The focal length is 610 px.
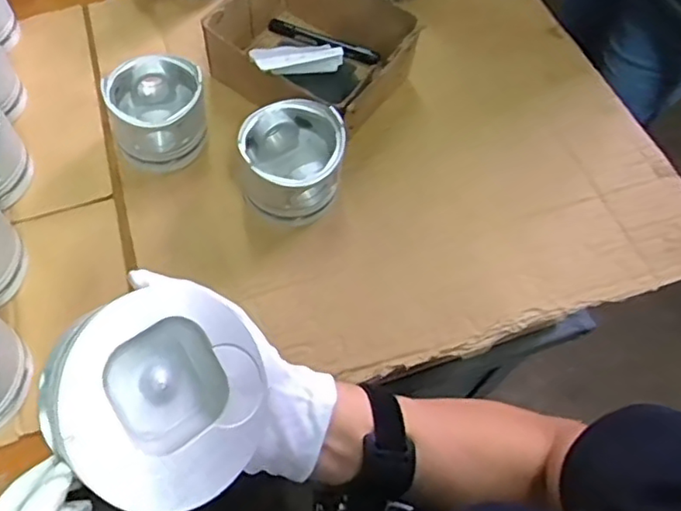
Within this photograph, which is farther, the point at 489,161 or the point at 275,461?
the point at 489,161

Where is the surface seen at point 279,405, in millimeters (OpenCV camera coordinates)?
(-37, 85, 363)

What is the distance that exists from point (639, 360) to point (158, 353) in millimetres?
1470

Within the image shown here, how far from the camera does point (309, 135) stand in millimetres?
642

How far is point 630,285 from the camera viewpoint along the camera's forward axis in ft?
2.110

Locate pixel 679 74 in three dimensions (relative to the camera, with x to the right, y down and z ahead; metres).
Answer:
(0.501, -0.278, 0.980)

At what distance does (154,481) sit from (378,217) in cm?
42.2

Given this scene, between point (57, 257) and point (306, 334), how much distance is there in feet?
0.861

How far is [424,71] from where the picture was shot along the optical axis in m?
0.708

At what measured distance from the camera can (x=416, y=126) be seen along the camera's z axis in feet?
2.299

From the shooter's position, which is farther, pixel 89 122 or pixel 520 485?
pixel 89 122

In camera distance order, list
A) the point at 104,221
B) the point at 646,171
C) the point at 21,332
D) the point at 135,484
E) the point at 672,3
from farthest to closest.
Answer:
1. the point at 672,3
2. the point at 646,171
3. the point at 104,221
4. the point at 21,332
5. the point at 135,484

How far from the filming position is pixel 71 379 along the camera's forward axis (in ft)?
0.888

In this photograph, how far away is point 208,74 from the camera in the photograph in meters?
0.705

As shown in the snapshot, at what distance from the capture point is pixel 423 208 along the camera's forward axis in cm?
67.2

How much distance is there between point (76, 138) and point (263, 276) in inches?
10.79

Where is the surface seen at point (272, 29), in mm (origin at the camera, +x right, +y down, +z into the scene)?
(-87, -290, 748)

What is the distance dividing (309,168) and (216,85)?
198 mm

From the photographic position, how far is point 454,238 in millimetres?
662

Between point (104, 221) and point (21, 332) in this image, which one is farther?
point (104, 221)

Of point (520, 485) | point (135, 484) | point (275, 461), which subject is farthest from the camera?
point (520, 485)

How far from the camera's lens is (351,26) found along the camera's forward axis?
71.1cm

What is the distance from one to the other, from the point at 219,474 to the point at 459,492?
6.48 inches
